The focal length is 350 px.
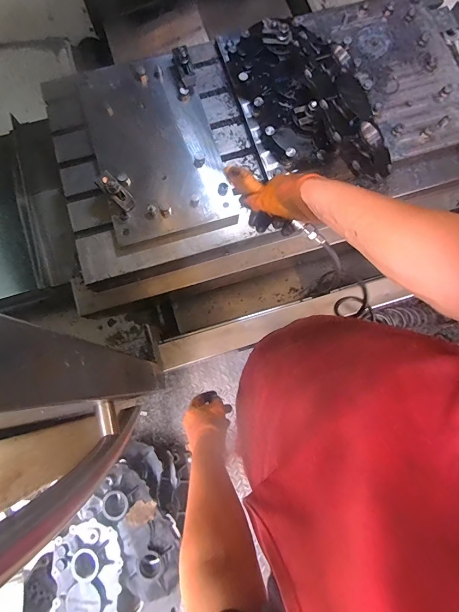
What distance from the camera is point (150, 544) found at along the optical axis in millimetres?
1235

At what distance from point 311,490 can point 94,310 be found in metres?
0.778

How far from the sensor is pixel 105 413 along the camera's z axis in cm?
45.7

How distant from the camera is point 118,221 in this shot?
0.817 metres

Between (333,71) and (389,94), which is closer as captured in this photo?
(333,71)

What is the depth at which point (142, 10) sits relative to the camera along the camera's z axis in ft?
4.427

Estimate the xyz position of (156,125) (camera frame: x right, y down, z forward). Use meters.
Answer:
(-0.193, -0.476, 0.869)

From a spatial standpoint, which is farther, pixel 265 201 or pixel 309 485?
pixel 265 201

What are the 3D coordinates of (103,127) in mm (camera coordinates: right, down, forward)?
(-326, -462, 847)

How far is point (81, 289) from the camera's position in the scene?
3.009 feet

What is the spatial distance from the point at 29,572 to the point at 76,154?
1375mm

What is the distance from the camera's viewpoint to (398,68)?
3.097ft

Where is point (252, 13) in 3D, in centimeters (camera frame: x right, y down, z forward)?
(9.3, -120.8, 134.9)

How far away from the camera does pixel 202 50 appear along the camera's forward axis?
962mm

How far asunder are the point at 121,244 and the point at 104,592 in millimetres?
1123

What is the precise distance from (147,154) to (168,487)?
1.153 m

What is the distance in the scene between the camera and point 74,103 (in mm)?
862

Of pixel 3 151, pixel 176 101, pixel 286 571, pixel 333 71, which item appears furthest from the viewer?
pixel 3 151

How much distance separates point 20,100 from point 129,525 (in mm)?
1723

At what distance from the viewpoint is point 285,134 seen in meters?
0.827

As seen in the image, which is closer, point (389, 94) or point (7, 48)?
point (389, 94)

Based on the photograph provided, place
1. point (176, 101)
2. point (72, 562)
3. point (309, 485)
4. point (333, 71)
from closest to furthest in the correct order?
point (309, 485)
point (333, 71)
point (176, 101)
point (72, 562)

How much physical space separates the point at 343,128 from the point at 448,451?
2.380 ft
